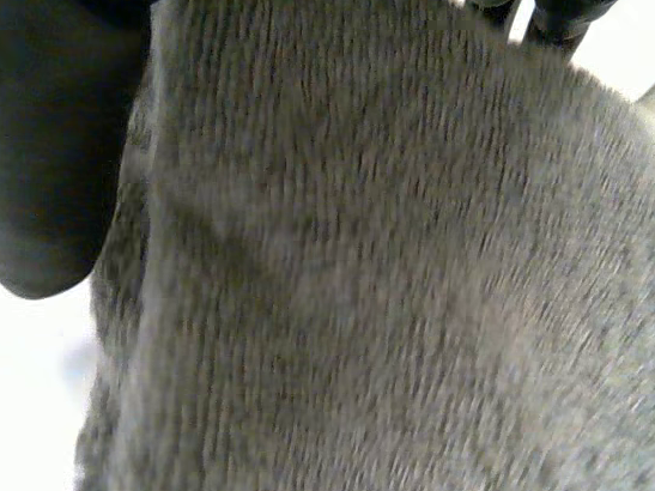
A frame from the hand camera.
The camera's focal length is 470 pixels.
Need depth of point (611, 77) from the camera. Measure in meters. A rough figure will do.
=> approx. 0.80 meters
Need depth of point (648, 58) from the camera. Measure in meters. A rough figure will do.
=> approx. 0.78 meters
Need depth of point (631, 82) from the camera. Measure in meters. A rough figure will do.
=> approx. 0.81 meters
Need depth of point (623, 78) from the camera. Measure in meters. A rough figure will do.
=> approx. 0.80 meters
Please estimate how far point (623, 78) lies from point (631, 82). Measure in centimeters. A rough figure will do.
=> approx. 2 centimeters
